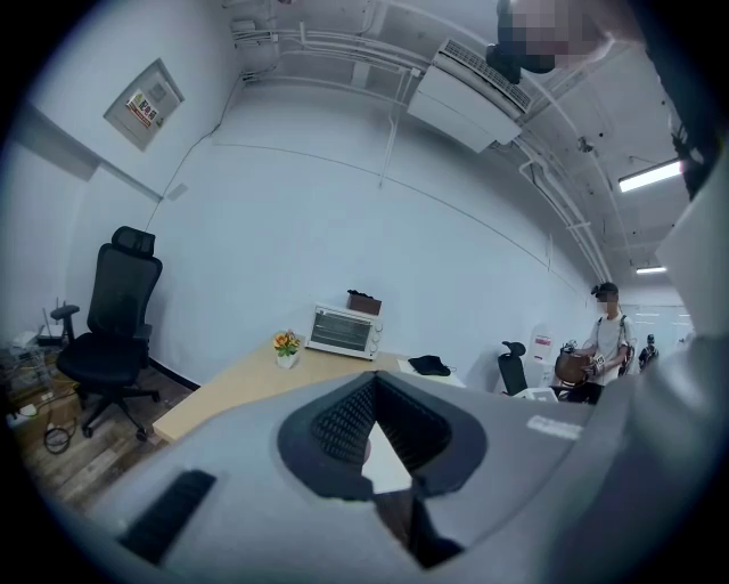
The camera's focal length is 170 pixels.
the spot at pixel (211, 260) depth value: 100.3 cm.
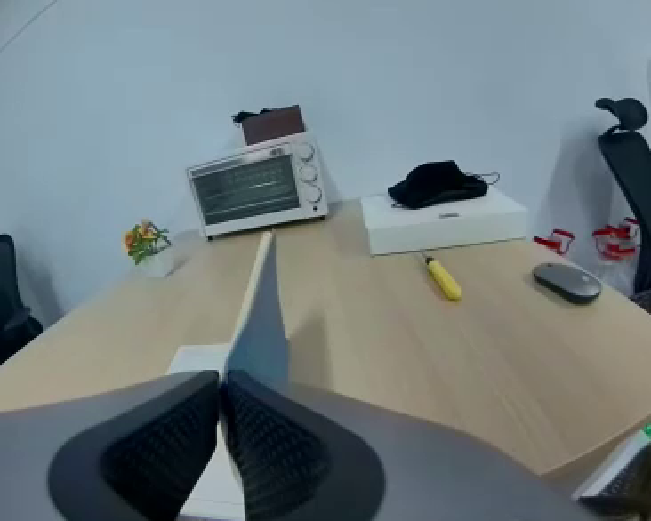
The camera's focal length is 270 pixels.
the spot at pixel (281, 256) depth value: 61.7 cm.
